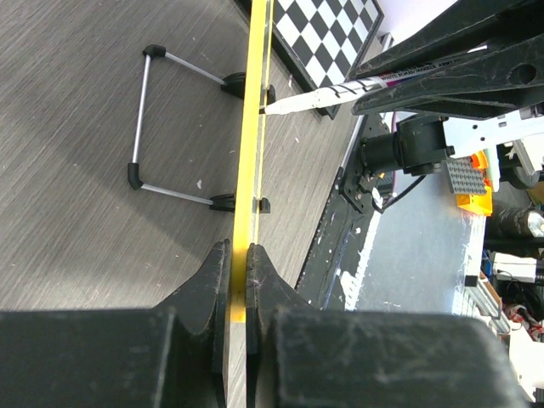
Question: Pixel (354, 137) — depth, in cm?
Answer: 63.5

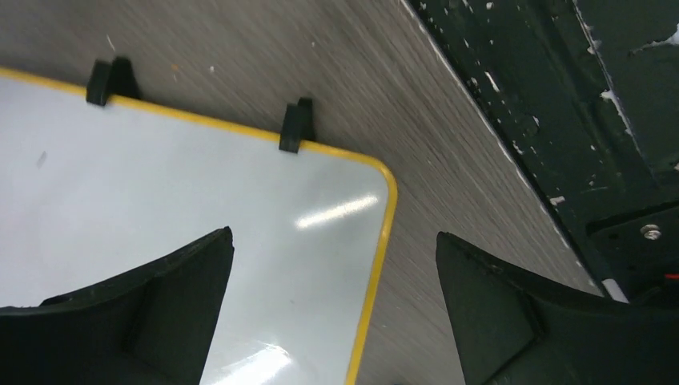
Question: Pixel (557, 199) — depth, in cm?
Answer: 25.2

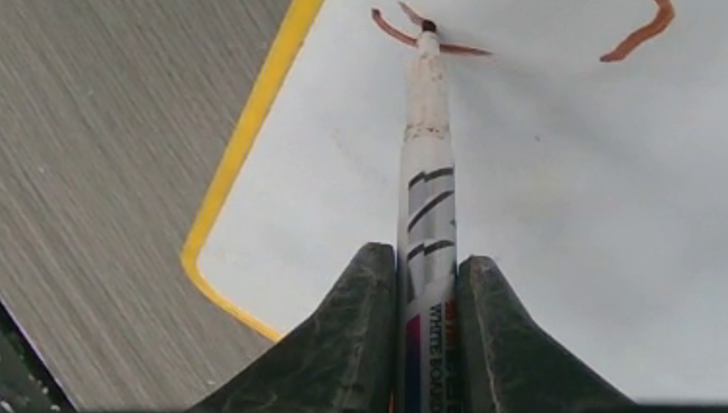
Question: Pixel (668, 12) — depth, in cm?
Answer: 14.4

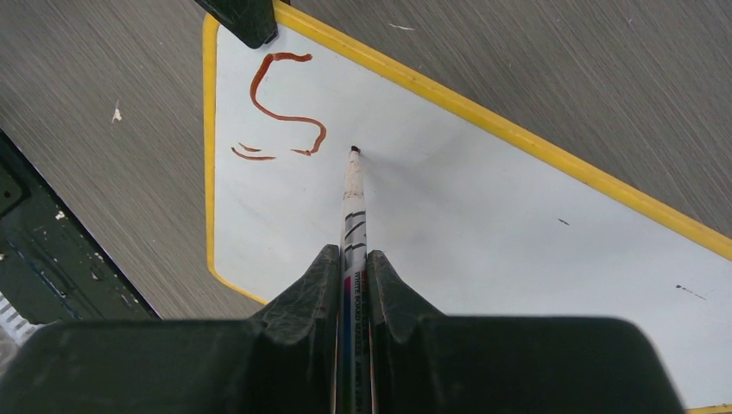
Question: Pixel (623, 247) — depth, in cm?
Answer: 16.4

